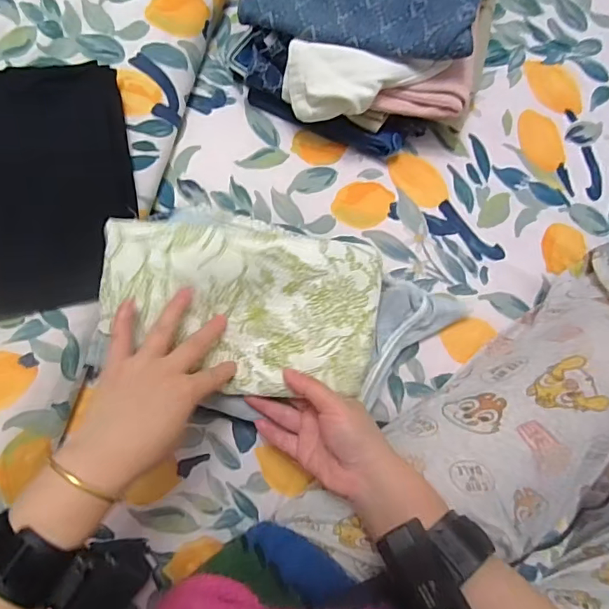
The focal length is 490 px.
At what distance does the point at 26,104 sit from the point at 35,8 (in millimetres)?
122

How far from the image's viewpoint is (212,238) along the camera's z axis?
414mm

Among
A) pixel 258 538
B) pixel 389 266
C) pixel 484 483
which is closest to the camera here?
pixel 484 483

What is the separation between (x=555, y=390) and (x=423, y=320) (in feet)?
0.429

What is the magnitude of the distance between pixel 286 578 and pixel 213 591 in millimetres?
61

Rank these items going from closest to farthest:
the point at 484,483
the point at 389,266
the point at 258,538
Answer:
the point at 484,483 → the point at 258,538 → the point at 389,266

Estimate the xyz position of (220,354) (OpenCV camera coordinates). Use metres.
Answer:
(-0.077, 0.044, 0.438)

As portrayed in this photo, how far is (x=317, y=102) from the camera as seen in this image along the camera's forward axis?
46.5 centimetres

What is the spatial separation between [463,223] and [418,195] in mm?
56

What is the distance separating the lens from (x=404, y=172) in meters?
0.531

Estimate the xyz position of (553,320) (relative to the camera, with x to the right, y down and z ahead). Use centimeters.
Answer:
(22.8, 1.3, 46.6)

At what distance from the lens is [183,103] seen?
0.499 m

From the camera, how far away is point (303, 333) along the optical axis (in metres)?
0.432

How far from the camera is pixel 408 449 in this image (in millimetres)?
432

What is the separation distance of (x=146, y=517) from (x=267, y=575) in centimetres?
13.5

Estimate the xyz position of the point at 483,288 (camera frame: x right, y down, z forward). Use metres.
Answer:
(0.187, -0.019, 0.526)

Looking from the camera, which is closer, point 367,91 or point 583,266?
point 367,91

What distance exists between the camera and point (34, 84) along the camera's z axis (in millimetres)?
416

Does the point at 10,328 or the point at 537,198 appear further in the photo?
the point at 537,198

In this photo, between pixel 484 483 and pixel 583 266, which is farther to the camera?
pixel 583 266

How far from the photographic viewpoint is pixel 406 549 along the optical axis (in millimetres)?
314

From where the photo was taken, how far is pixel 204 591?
397mm

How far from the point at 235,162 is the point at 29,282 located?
0.236 metres
